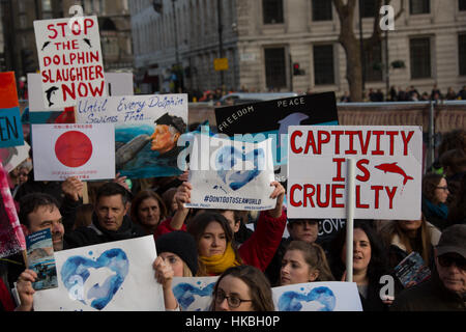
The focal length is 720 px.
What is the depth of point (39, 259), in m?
3.355
